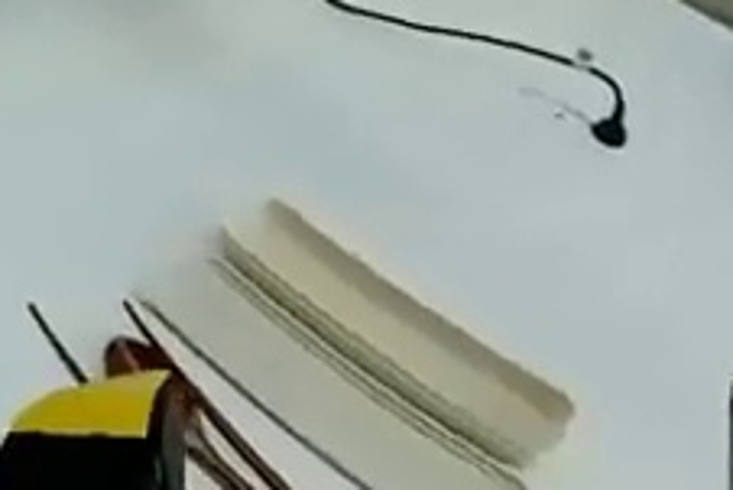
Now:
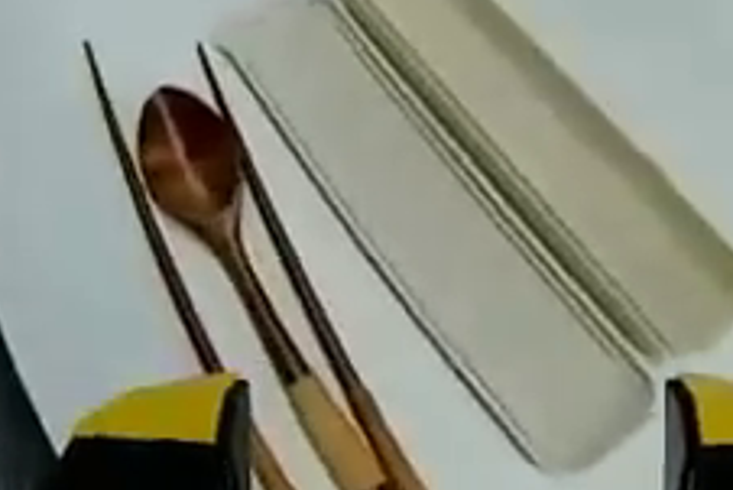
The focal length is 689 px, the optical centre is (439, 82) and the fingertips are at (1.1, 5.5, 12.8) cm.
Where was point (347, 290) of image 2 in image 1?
[292, 463]
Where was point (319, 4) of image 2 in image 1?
[211, 264]
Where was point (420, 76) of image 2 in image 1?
[301, 308]
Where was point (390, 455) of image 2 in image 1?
out of view
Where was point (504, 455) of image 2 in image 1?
out of view
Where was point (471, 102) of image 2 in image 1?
[339, 315]
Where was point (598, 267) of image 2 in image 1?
[459, 411]
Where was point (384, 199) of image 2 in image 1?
[294, 395]
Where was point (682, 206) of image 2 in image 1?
[506, 363]
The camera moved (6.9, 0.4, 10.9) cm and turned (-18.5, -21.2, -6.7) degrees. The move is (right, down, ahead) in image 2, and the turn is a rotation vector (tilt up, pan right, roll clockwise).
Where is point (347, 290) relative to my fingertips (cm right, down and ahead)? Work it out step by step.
Match in image 1: (292, 463)
Lens distortion: too large to triangulate
Depth ≈ 25.1 cm
Right of the camera ≈ -3.5 cm
Down from the camera ≈ 7.9 cm
Offset = (right, down, depth) − fingertips = (-3.5, 7.9, 25.1) − (1.1, 5.5, 12.8) = (-4.6, 2.4, 12.3) cm
Would the fingertips close on that exact spot? no
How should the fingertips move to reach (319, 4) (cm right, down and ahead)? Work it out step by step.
Match in image 1: (211, 264)
Lens distortion: too large to triangulate
Depth ≈ 33.4 cm
Right of the camera = (x − centre x) × depth / focal length = (319 − 439) × 33.4 / 689 = -5.8 cm
Down from the camera = (y − centre y) × depth / focal length = (4 − 82) × 33.4 / 689 = -3.8 cm
Offset = (right, down, depth) − fingertips = (-5.8, -3.8, 33.4) − (1.1, 5.5, 12.8) = (-6.9, -9.3, 20.6) cm
Would the fingertips close on that exact spot? no
